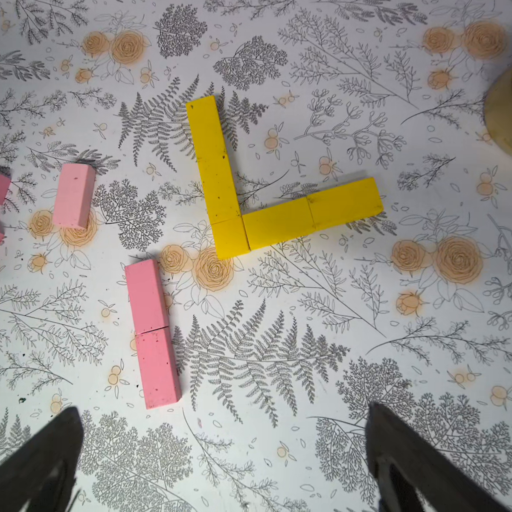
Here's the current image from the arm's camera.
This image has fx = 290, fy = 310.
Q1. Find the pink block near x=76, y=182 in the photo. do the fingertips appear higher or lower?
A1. lower

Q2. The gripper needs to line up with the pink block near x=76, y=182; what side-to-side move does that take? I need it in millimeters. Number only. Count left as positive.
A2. +149

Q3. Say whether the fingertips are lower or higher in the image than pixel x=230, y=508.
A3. higher

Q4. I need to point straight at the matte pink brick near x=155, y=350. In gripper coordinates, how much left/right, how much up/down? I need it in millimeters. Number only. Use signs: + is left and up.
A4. +61, -98

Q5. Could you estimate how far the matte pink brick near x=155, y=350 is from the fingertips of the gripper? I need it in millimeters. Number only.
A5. 177

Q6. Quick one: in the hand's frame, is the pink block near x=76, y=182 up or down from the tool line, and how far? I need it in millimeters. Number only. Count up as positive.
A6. +22

